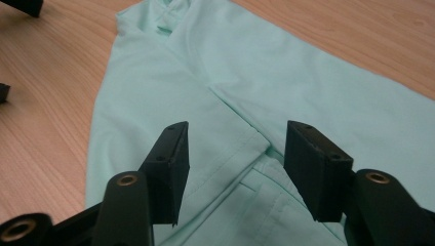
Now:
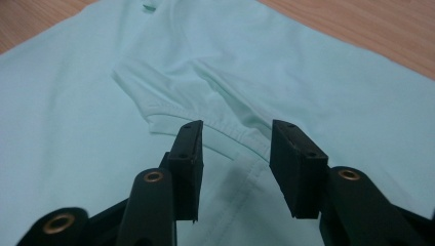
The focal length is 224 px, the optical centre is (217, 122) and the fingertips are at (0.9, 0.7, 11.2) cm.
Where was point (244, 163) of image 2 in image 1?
[266, 197]
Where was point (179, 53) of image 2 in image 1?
[195, 79]
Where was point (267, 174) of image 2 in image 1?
[289, 209]
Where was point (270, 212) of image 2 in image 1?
out of view
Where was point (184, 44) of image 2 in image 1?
[200, 69]
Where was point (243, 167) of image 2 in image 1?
[266, 202]
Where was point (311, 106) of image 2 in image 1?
[330, 134]
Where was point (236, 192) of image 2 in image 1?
[259, 227]
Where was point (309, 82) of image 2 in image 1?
[327, 109]
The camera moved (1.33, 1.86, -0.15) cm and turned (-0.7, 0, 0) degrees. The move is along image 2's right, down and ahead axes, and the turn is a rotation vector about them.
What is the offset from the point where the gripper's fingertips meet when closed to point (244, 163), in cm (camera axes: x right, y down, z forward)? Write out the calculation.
Match in image 1: (266, 197)
Lens distortion: small
With the camera's turn undone = (266, 197) rotated by (0.7, 0, 0) degrees = (266, 194)
Disparity in y = 194 - 163 = 31 px
Pixels from centre = 194 - 122 = 72 px
Depth = (focal length * move down - pixels from centre * move ahead) / disparity = (224 * 1.86 - 72 * (-0.15)) / 31 = (416.64 - (-10.8)) / 31 = 427.44 / 31 = 13.8 cm
Right of the camera = (x - centre x) * depth / focal length = (244 - 217) * 13.8 / 224 = 1.7 cm
Down from the camera = (y - centre y) * depth / focal length = (163 - 122) * 13.8 / 224 = 2.5 cm
From the fingertips = (right, down, depth) - fingertips = (1.7, 2.5, 13.8) - (0.9, 0.7, 11.2) = (0.8, 1.8, 2.6) cm
Would the fingertips close on that exact spot? no
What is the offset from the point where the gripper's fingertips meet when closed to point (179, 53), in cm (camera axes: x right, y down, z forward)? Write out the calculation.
Match in image 1: (195, 79)
Lens distortion: small
With the camera's turn undone = (195, 79) rotated by (0.7, 0, 0) degrees = (195, 76)
Disparity in y = 76 - 53 = 23 px
Pixels from centre = 76 - 122 = -46 px
Depth = (focal length * move down - pixels from centre * move ahead) / disparity = (224 * 1.86 - (-46) * (-0.15)) / 23 = (416.64 - 6.9) / 23 = 409.74 / 23 = 17.8 cm
Right of the camera = (x - centre x) * depth / focal length = (179 - 217) * 17.8 / 224 = -3.0 cm
Down from the camera = (y - centre y) * depth / focal length = (53 - 122) * 17.8 / 224 = -5.5 cm
From the fingertips = (right, down, depth) - fingertips = (-3.0, -5.5, 17.8) - (0.9, 0.7, 11.2) = (-3.9, -6.2, 6.6) cm
Would the fingertips close on that exact spot? no
